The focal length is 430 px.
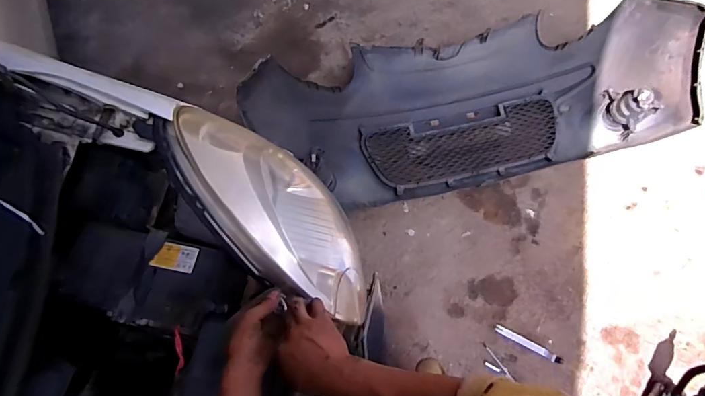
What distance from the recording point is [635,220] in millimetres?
1672

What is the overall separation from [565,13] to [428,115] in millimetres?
1006

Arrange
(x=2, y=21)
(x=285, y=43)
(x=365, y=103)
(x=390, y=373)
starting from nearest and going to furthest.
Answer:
1. (x=390, y=373)
2. (x=2, y=21)
3. (x=365, y=103)
4. (x=285, y=43)

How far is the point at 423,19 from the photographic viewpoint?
211.6 cm

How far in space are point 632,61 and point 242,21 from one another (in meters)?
1.761

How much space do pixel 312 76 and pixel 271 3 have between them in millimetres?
548

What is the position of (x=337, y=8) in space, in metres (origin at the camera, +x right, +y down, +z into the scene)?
(-0.074, -0.946, 2.169)

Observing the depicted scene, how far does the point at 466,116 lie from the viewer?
183.9cm

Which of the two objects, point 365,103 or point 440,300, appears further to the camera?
point 365,103

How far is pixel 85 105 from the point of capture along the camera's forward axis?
76.6cm

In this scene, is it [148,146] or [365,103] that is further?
[365,103]

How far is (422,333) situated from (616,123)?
1.178 metres

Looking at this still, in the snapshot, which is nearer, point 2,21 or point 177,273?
point 177,273

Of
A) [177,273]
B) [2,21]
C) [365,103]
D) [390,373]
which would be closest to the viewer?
[390,373]

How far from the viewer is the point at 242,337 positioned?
1.876ft

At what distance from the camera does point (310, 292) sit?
2.302 feet

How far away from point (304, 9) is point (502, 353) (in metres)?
1.808

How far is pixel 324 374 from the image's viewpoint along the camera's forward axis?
51.2 cm

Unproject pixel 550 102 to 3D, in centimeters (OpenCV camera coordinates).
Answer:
(85.8, -41.1, 182.7)

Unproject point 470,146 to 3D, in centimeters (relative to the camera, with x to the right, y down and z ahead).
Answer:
(49.3, -21.5, 177.7)

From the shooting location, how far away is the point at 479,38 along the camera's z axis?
1.758 meters

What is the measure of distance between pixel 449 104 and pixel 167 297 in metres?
1.459

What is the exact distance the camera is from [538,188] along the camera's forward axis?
171.3 cm
